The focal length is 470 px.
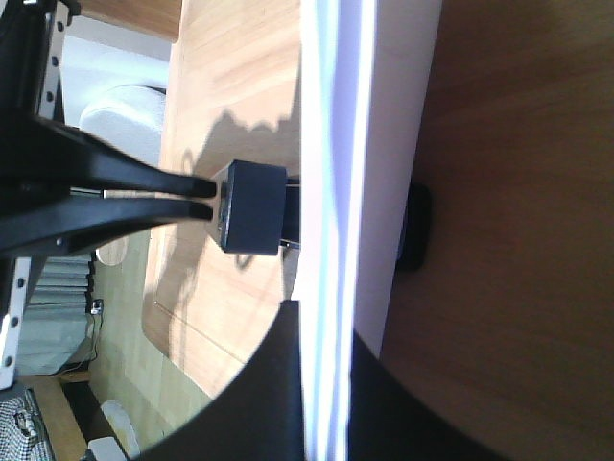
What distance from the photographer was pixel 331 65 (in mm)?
83

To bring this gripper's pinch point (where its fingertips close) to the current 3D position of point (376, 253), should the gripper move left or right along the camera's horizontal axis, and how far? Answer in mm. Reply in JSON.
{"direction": "right", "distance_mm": 22}

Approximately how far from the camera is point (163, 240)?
1.470 ft

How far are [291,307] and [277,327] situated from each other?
0.43 inches

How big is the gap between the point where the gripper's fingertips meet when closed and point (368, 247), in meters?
0.035

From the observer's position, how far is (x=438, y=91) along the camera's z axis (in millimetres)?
198

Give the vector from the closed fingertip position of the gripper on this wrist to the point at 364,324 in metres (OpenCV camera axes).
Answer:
(0.020, 0.010, 0.052)

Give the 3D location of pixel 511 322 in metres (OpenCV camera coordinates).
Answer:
(0.070, 0.037, 0.165)

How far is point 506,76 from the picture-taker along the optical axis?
0.174 meters

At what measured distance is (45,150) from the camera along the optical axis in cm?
15.9

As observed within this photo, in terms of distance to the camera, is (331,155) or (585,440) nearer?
(331,155)

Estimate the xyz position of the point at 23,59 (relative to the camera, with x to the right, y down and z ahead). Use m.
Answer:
(-0.107, -0.058, 0.178)

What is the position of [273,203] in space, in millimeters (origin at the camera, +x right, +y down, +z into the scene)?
(-12, -4, 160)

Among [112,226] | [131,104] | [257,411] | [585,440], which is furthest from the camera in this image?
[131,104]

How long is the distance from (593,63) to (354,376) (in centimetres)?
12.9

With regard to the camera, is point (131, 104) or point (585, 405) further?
point (131, 104)

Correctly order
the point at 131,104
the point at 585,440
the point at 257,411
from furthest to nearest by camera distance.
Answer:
the point at 131,104 > the point at 585,440 > the point at 257,411

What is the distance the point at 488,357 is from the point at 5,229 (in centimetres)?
17.5

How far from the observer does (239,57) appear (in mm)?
352

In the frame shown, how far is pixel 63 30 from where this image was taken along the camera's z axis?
7.55 inches

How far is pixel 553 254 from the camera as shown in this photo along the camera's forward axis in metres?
0.155

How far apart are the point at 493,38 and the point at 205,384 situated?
29.5cm

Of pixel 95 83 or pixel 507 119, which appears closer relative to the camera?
pixel 507 119

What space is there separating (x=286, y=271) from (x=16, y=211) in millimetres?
149

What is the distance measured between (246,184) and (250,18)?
230 millimetres

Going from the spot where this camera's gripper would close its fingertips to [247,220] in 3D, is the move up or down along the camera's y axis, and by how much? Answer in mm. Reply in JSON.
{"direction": "up", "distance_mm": 28}

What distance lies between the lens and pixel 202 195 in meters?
0.167
